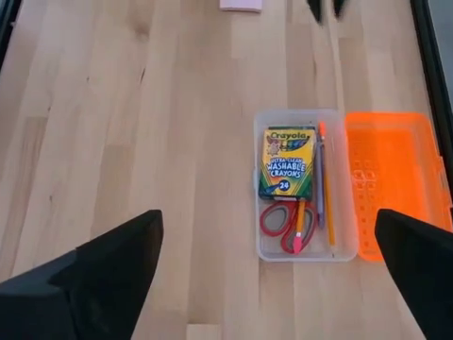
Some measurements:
1. Turning the photo upside down by flipping it top to bottom, on which side would the orange lid appear, right or left?
Right.
2. If the orange lid were slid left in the camera's view with the gripper held still, would the two get closer?
Yes.
